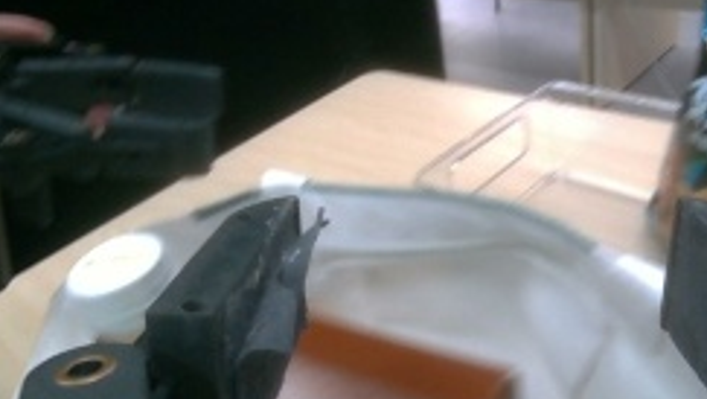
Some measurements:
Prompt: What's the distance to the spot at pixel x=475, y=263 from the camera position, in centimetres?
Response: It's roughly 25.5 cm from the lens.

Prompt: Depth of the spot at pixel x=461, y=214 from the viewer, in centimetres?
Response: Depth: 23.3 cm.

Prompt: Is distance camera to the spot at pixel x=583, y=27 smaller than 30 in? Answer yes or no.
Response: No.

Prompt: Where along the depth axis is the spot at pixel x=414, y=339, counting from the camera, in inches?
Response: Its depth is about 12.7 in.

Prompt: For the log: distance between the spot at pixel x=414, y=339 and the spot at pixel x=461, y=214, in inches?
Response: About 4.4 in apart.

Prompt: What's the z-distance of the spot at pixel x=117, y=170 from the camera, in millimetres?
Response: Estimated at 255 mm.

